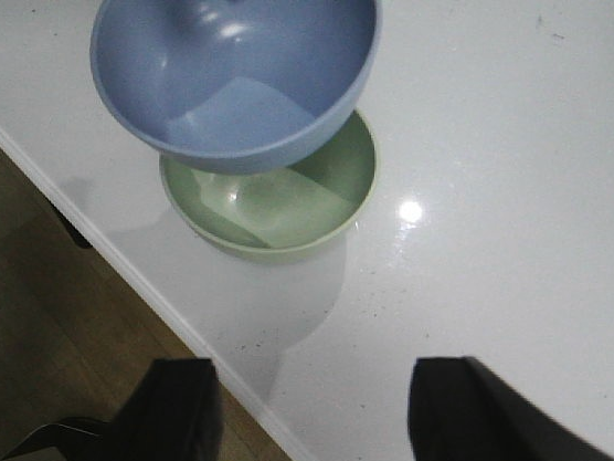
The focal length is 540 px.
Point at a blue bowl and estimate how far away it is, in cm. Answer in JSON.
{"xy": [233, 85], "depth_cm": 32.8}
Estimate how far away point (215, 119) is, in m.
0.319
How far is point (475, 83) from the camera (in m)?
0.447
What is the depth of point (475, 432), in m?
0.087
